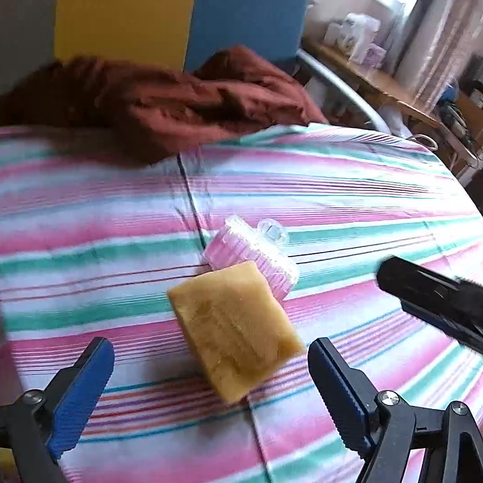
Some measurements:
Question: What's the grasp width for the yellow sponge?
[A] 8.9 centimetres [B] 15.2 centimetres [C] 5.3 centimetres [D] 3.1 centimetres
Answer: [C]

